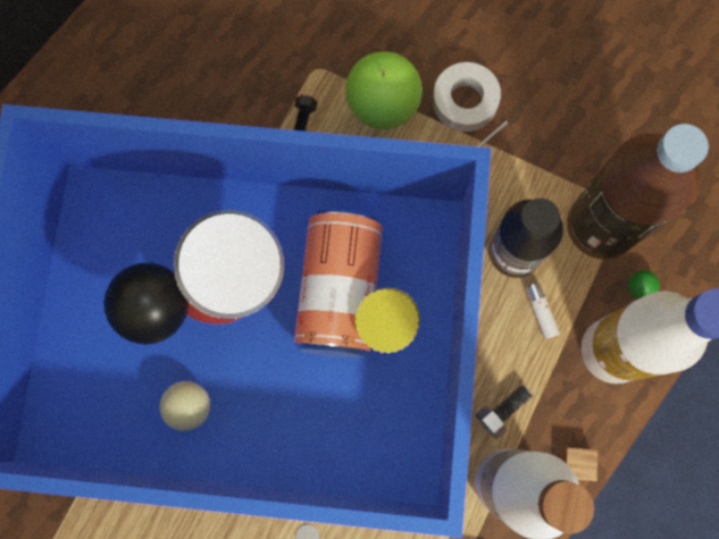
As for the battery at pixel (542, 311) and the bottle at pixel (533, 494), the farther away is the battery.
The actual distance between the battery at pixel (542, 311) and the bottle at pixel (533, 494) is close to 0.24 meters.
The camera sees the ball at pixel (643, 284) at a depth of 0.70 meters.
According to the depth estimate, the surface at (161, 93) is 0.78 meters from the camera.
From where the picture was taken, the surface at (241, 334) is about 0.73 meters away.
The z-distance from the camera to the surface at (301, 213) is 0.75 meters.
